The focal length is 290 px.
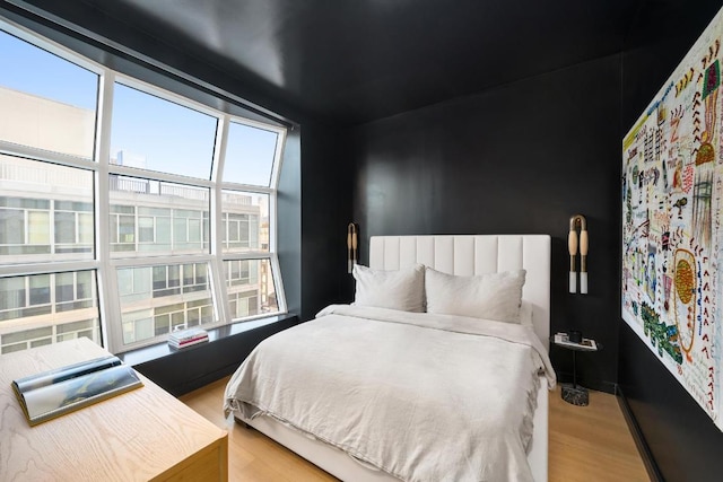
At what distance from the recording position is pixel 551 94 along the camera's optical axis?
2678mm

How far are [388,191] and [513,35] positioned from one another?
1911 mm

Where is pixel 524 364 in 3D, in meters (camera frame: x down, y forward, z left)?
(0.70, 1.66, -0.93)

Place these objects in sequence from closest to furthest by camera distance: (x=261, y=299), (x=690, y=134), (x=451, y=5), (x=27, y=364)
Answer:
(x=690, y=134)
(x=27, y=364)
(x=451, y=5)
(x=261, y=299)

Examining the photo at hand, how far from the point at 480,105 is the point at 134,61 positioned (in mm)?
3031

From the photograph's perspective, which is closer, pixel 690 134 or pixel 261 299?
pixel 690 134

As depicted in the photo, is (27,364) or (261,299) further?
(261,299)

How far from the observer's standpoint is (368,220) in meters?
3.81

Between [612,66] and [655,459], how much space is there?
2.81 metres

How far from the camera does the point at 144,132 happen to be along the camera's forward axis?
8.52 feet

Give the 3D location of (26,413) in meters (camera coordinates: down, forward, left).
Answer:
(0.59, 0.99, 1.13)

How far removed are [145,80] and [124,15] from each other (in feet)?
1.75

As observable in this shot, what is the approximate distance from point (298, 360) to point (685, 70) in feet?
7.54

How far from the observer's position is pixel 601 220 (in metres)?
2.47

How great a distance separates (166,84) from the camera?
246 centimetres

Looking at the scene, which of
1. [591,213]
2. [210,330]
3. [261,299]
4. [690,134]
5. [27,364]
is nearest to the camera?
[690,134]

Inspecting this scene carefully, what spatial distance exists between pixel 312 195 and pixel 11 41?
2.49m

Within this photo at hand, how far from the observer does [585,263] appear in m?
2.51

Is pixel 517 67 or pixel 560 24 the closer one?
pixel 560 24

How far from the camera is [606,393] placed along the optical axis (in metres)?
2.43

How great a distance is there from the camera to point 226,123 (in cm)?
310

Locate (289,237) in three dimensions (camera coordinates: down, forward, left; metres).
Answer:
(-0.04, 3.57, 0.88)

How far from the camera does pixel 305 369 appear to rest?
170cm
